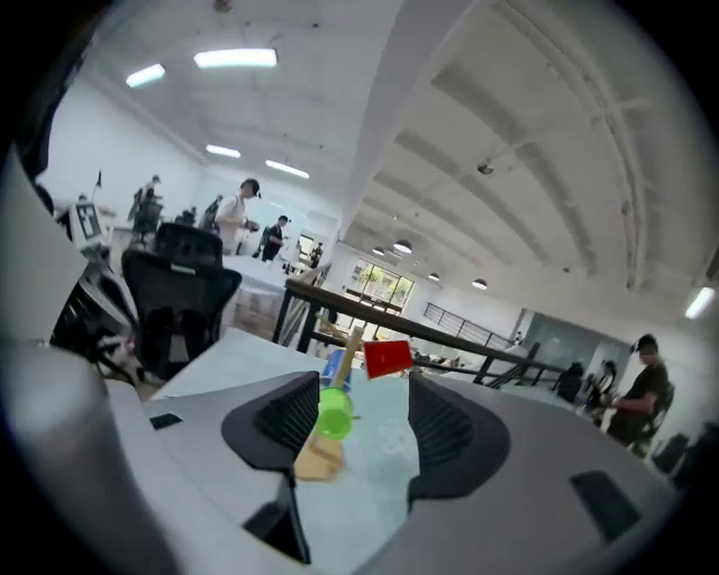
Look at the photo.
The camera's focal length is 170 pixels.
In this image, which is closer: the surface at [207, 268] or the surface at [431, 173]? surface at [207, 268]
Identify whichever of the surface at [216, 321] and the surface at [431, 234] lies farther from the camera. surface at [431, 234]
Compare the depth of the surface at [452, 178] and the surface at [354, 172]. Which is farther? surface at [452, 178]
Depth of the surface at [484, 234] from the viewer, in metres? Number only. 4.35
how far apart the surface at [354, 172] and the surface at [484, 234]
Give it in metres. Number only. 4.54
